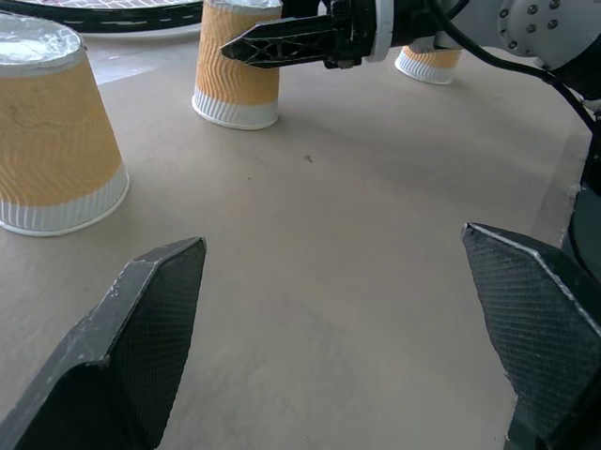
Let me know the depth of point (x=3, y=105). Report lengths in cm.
About 14.5 cm from the camera.
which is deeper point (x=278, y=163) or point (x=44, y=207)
Point (x=278, y=163) is the farther one.
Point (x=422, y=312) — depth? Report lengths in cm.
Looks like 19.5 cm.
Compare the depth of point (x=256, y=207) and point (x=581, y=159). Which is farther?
Point (x=581, y=159), it's more distant.
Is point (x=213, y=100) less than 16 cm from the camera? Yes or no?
No
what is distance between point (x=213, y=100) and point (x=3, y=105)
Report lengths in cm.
Estimated: 14.8 cm.
